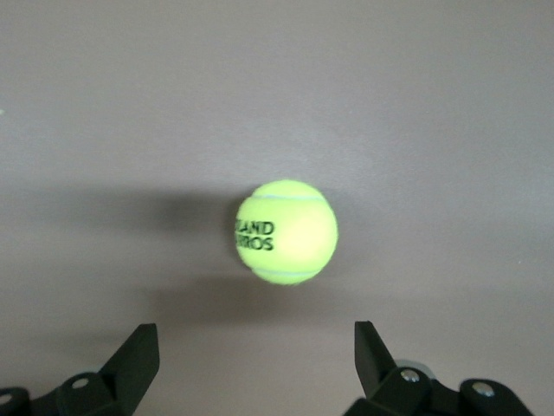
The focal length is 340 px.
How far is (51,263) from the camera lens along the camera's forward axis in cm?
24.2

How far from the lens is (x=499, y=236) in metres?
0.270

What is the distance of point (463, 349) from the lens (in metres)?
0.273

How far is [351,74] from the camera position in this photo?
0.253 meters

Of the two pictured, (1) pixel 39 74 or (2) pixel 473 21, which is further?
(2) pixel 473 21

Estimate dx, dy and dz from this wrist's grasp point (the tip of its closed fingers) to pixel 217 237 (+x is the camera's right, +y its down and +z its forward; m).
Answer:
(-0.035, -0.038, 0.088)

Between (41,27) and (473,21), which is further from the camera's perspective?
(473,21)

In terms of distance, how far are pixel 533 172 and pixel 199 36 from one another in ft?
0.927

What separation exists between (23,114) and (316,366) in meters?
0.286

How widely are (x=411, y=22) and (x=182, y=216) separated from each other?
0.228m

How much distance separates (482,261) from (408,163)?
10.2 cm

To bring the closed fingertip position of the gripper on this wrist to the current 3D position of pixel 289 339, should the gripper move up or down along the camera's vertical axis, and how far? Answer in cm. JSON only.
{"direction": "down", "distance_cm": 4.1}

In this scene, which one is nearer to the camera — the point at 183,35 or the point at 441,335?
the point at 183,35

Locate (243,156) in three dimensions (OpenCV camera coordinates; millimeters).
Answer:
(-26, -39, 250)

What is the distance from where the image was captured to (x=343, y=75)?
25.2cm

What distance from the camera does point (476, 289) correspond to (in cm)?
27.1

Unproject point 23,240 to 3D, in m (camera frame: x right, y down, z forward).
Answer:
(-0.185, 0.023, 0.240)

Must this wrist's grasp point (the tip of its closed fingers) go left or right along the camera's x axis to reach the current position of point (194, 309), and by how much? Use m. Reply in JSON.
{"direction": "left", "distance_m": 0.053}

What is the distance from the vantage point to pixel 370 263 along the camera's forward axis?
0.860ft

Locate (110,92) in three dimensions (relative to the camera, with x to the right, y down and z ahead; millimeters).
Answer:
(-122, -84, 239)

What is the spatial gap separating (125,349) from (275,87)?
0.646 feet

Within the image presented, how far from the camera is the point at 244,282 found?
255 mm

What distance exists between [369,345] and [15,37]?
0.974ft

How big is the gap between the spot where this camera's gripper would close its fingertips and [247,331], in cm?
10.0

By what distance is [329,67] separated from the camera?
0.824ft
